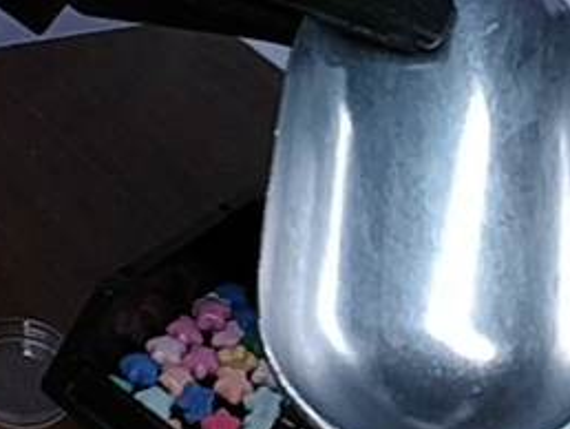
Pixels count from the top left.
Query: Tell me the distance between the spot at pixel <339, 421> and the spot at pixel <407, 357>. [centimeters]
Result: around 2.5 centimeters
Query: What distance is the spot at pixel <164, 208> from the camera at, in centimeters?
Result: around 55.9 centimeters
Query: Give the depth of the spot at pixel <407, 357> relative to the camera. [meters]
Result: around 0.123 meters
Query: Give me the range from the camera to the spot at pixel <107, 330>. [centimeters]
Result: around 38.5 centimeters
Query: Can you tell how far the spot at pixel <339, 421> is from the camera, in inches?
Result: around 4.0 inches
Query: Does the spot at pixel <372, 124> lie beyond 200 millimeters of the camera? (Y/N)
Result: N
